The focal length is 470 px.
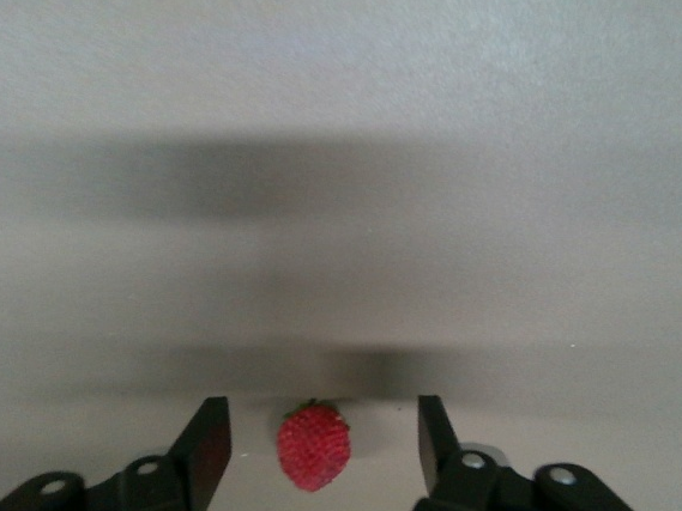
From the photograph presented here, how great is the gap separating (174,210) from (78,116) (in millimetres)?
47

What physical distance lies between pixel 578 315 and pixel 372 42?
5.16 inches

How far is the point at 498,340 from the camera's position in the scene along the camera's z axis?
0.615 ft

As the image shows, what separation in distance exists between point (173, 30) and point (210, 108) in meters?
0.028

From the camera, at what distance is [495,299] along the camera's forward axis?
18.2 cm

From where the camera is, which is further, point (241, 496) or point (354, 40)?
point (241, 496)

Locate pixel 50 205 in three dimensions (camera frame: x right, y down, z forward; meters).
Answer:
(-0.112, -0.019, 0.181)

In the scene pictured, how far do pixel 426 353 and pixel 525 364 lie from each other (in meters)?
0.042

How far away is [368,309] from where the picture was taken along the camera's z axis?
0.187 meters

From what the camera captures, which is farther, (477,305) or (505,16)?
(477,305)

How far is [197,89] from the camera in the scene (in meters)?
0.165

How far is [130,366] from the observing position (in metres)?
0.201

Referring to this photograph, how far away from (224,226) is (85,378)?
96mm

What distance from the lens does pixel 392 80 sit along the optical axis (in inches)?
6.32

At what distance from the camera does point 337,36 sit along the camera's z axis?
0.157 m

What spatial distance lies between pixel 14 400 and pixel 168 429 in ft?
0.227

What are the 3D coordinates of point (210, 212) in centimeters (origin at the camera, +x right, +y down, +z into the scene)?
(-5.0, -1.6, 17.8)

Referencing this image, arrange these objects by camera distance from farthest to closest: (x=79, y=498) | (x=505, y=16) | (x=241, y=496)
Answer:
(x=241, y=496) → (x=505, y=16) → (x=79, y=498)

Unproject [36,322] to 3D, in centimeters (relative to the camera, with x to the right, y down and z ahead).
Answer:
(-12.8, 2.8, 19.7)

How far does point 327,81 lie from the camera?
162 mm

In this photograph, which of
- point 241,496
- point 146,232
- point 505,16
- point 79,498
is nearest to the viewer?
point 79,498

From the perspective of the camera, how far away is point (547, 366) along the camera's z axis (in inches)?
7.47

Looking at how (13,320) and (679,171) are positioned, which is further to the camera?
(13,320)
